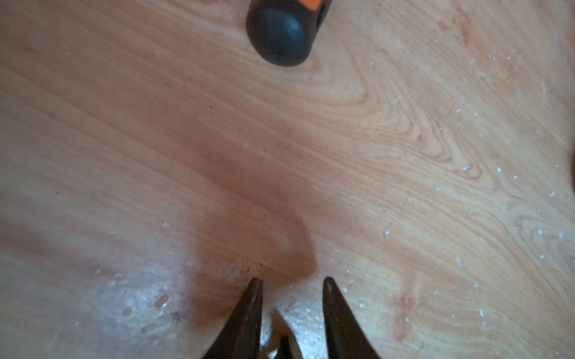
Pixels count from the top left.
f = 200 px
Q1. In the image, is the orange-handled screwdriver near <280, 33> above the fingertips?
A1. Yes

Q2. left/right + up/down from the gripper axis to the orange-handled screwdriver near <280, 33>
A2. Left: 0.2 in, up: 3.8 in

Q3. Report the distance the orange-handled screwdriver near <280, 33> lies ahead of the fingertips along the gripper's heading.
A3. 1.1 in

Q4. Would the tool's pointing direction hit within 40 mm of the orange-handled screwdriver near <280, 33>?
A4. No

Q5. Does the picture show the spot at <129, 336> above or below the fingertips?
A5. Below

